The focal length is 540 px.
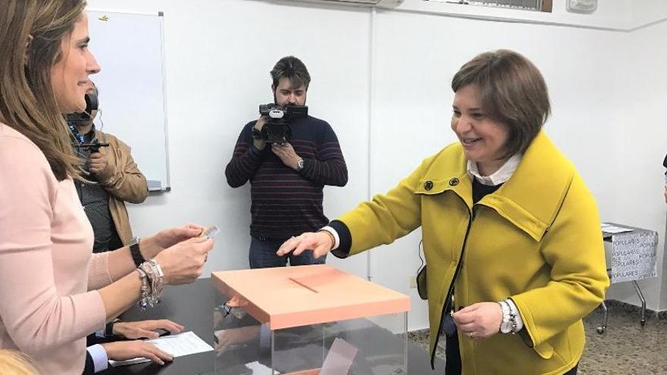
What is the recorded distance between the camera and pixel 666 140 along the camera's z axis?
13.2ft

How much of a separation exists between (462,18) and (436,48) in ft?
0.97

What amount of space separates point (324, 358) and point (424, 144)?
114 inches

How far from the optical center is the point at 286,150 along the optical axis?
2.73 meters

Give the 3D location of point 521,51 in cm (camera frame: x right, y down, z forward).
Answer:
(138, -99, 395)

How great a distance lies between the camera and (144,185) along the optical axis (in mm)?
2697

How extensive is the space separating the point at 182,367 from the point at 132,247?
312 mm

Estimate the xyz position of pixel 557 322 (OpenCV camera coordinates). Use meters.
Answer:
(0.49, 0.29, 1.17)

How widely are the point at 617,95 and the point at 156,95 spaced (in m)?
3.53

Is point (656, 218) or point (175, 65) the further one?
point (656, 218)

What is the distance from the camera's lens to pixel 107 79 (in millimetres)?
2840

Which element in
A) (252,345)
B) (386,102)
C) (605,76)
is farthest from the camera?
(605,76)

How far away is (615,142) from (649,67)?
618 millimetres

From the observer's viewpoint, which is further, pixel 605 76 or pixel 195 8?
pixel 605 76

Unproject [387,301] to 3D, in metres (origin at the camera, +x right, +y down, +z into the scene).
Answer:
(0.10, 0.20, 0.97)

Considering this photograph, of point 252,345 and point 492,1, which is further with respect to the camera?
point 492,1

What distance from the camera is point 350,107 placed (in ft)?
11.3

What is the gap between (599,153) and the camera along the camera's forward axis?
170 inches

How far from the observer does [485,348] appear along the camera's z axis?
1.29 m

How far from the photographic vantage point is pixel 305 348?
957 millimetres

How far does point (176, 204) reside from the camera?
3.07 meters

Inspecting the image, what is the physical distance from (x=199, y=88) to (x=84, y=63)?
2143 mm

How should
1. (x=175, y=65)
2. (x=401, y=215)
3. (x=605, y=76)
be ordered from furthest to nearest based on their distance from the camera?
1. (x=605, y=76)
2. (x=175, y=65)
3. (x=401, y=215)
